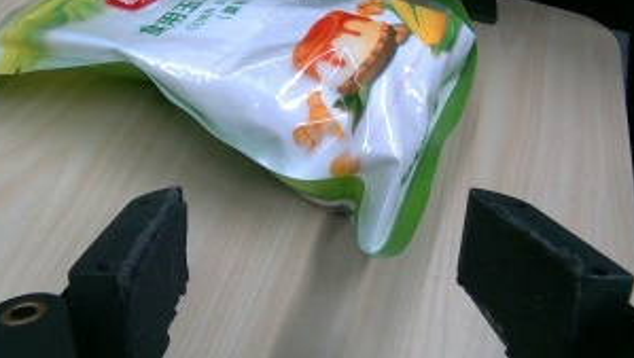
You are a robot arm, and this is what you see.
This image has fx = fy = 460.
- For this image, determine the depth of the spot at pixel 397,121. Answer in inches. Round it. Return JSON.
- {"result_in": 6}
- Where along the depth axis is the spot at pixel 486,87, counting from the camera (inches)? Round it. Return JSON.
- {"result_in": 10}
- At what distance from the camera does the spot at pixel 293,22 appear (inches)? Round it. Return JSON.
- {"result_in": 7}
